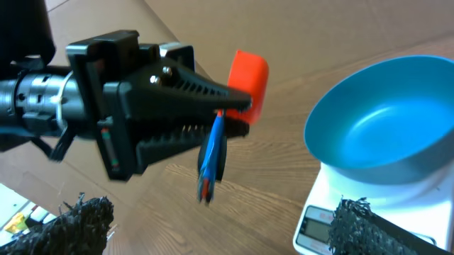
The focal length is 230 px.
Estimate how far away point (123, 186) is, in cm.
87.7
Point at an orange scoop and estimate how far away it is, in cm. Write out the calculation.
Location: (248, 77)
Edges: (227, 83), (264, 91)
Apparent size = √((264 − 227)² + (91 − 83)²) = 38 px
Real size ≈ 2.8 cm
Depth = focal length × real size ÷ apparent size = 230 × 2.8 ÷ 38 = 16.9 cm
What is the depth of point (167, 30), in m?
0.892
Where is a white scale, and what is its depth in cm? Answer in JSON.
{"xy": [413, 205], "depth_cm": 23.8}
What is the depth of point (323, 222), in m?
0.296
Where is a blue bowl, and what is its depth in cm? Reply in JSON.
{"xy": [379, 134], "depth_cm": 30.5}
